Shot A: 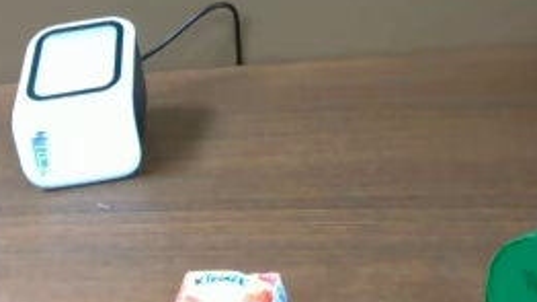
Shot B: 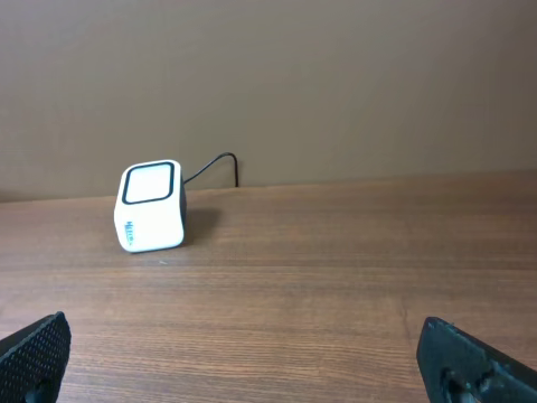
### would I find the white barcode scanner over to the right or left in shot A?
left

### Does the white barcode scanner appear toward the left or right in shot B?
left

